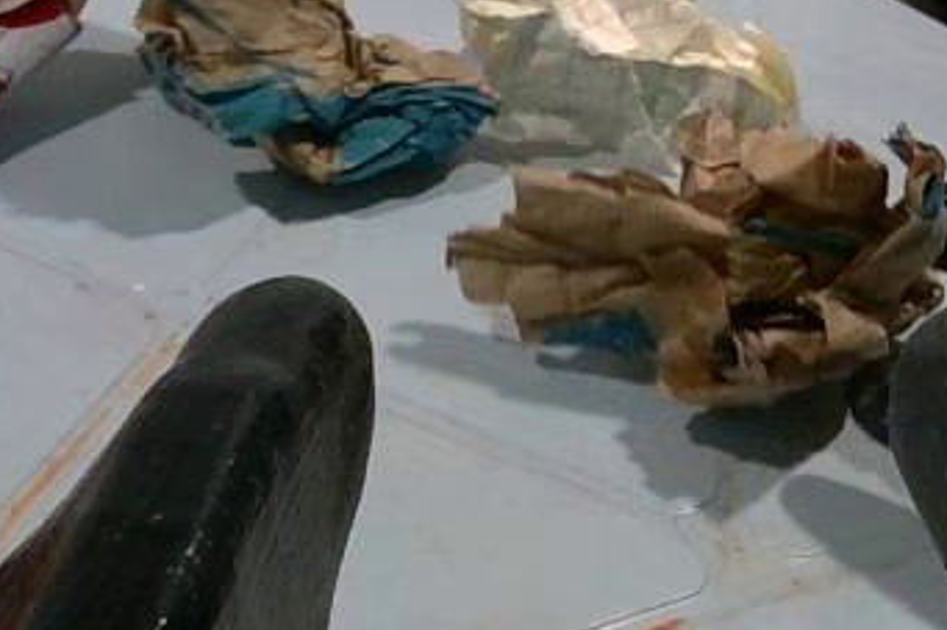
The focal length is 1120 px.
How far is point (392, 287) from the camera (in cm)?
24.6
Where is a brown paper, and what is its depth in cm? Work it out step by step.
Position in the image: (770, 273)
Endpoints: (451, 237), (930, 278)
Apparent size = sqrt((930 - 451)**2 + (278 - 237)**2) = 481 px
Real size ~ 9.2 cm
Distance from the camera = focal length * real size / apparent size = 1120 * 9.2 / 481 = 21.4 cm
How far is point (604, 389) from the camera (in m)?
0.229
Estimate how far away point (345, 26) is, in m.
0.284
